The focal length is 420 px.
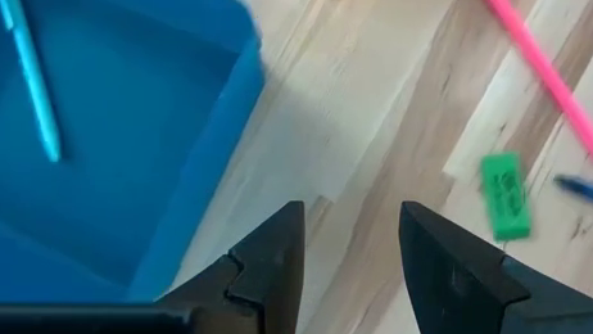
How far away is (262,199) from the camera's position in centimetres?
25.3

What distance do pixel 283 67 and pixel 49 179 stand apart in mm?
167

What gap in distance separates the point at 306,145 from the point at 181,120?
3.21 inches

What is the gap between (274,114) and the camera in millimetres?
257

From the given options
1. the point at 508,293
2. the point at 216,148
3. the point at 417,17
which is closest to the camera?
the point at 508,293

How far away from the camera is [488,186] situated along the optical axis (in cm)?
23.1

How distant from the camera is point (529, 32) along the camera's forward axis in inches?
9.29

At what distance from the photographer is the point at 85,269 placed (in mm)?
268

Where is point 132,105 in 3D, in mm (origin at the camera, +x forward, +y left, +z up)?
(272, 105, 40)

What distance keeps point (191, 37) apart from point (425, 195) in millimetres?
177

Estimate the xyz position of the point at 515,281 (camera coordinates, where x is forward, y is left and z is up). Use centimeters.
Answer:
(6.4, -3.5, -1.8)

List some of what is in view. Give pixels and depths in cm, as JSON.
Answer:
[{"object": "green eraser", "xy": [505, 194], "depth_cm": 22.9}, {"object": "light-blue pen", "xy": [28, 64], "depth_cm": 27.8}]

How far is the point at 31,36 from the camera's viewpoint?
0.29 m

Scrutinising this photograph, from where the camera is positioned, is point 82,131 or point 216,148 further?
point 82,131

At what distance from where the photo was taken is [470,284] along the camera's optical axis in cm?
6.7

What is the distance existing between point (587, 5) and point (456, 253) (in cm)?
24.1

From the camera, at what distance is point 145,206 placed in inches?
10.43

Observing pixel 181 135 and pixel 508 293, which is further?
pixel 181 135
